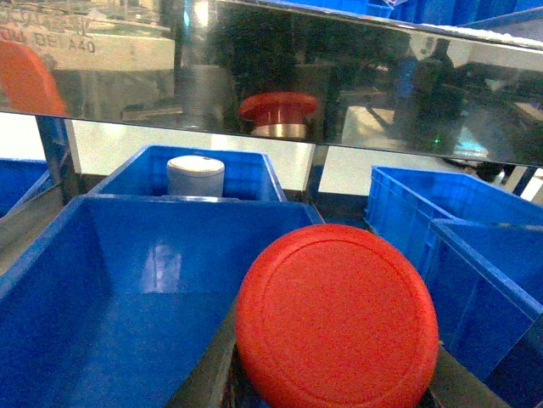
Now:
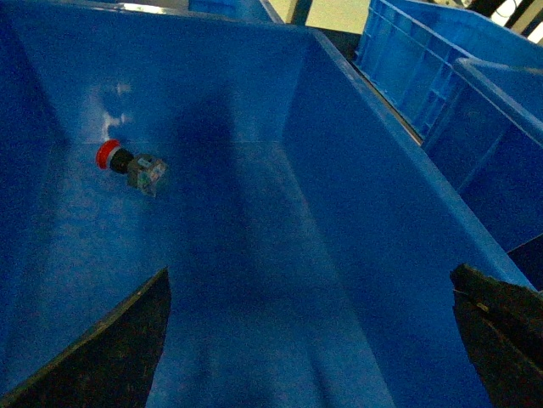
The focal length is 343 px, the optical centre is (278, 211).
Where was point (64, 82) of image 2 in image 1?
[119, 249]
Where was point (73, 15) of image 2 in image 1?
[133, 206]
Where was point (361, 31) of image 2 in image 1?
[368, 194]
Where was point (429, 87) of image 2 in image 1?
[424, 239]
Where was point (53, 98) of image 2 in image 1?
[109, 260]
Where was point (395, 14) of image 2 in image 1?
[390, 182]
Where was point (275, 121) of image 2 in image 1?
hidden
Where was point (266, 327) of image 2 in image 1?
out of view
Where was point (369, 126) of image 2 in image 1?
hidden
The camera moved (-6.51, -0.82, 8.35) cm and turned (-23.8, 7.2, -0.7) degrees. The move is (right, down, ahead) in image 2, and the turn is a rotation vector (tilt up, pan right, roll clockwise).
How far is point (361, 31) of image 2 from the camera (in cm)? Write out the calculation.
Same point in image 1: (368, 194)
Lens distortion: small
Corrected for the turn = (368, 194) rotated by (23.8, -7.2, 0.7) degrees = (331, 42)
Shift in x = 331 - 361 = -30 px
Pixels from centre = 331 - 278 = 53 px
Depth = (focal length * move right - pixels from centre * move ahead) / shift = (343 * (-6.51) - 53 * 8.35) / (-30) = (-2232.93 - 442.55) / (-30) = -2675.48 / (-30) = 89.2 cm
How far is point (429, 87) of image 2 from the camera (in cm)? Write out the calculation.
Same point in image 1: (424, 239)
Lens distortion: small
Corrected for the turn = (424, 239) rotated by (23.8, -7.2, 0.7) degrees = (382, 95)
Shift in x = 382 - 429 = -47 px
Pixels from centre = 382 - 278 = 104 px
Depth = (focal length * move right - pixels from centre * move ahead) / shift = (343 * (-6.51) - 104 * 8.35) / (-47) = (-2232.93 - 868.4) / (-47) = -3101.33 / (-47) = 66.0 cm
